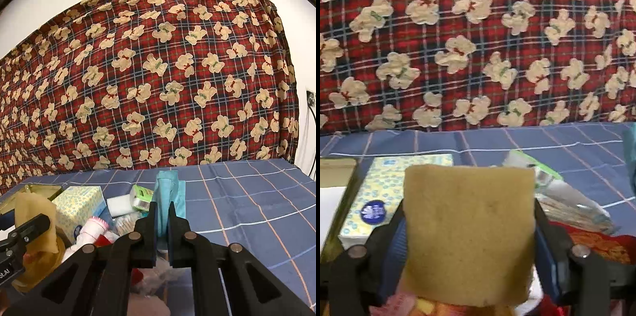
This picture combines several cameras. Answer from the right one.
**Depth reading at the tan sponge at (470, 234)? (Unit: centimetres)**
9.7 centimeters

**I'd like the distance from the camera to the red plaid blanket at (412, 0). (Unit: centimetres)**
34.8 centimeters

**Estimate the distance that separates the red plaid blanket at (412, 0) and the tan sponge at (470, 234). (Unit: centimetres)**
40.8 centimeters

